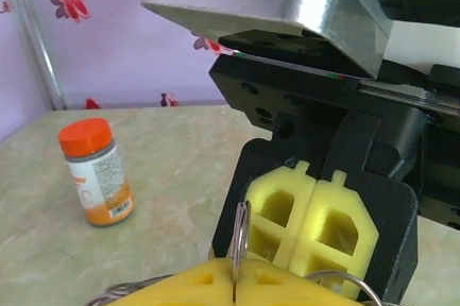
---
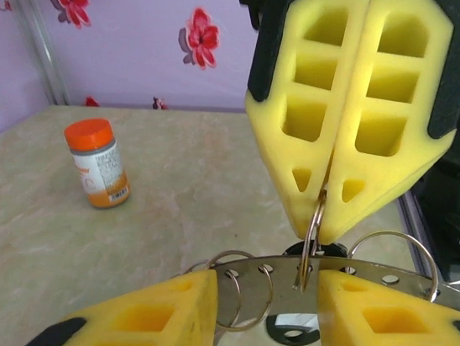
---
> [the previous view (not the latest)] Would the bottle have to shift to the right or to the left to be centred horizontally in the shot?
Right.
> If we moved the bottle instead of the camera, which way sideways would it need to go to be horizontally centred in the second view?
Right.
